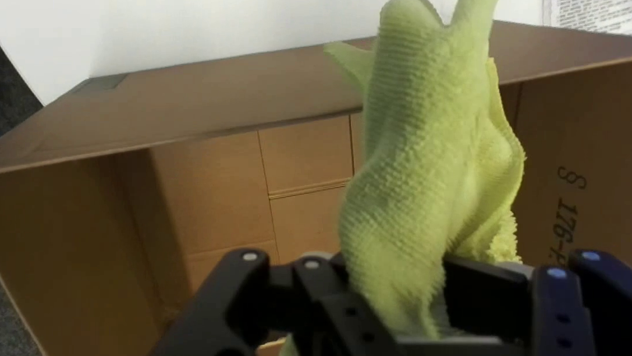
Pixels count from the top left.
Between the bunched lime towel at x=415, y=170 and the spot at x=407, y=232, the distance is 19mm.
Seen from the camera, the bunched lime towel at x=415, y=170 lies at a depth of 128mm.
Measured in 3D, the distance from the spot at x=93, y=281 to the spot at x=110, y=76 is 222mm.
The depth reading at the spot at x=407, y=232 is 125mm.
